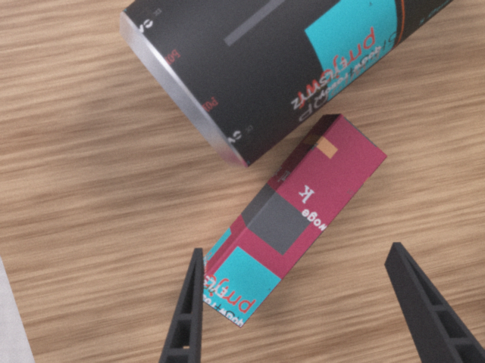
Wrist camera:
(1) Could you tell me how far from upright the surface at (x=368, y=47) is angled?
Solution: 41°
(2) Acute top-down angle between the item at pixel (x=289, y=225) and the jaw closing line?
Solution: 49°
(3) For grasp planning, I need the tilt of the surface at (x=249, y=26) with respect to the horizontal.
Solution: 0°
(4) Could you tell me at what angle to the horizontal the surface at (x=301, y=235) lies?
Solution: 0°
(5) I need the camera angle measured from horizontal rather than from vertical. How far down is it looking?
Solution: 79°
